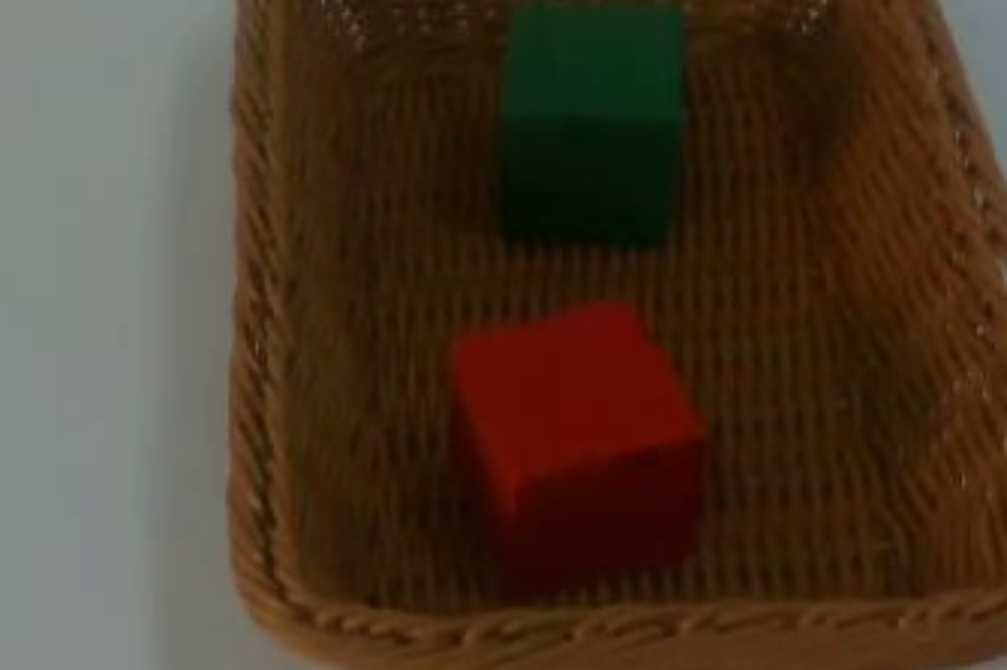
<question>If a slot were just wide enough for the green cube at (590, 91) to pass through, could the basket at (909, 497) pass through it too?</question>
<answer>no</answer>
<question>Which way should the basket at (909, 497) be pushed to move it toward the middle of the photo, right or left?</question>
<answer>left</answer>
